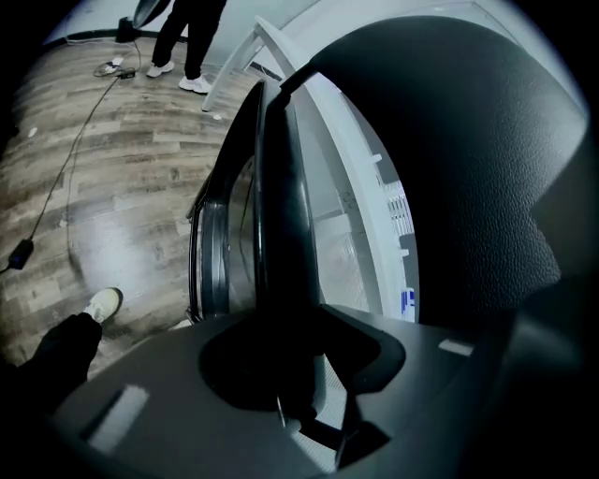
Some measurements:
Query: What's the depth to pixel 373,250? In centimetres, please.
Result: Somewhere near 31.0 centimetres.
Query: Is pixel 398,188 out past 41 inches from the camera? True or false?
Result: False.
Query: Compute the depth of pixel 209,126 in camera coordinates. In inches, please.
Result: Looks like 30.3 inches.
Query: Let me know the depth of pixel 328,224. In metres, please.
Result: Somewhere near 0.388 metres.
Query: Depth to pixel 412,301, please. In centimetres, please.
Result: Roughly 51.4 centimetres from the viewpoint.
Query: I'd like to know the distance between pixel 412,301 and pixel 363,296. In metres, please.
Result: It's about 0.398 metres.
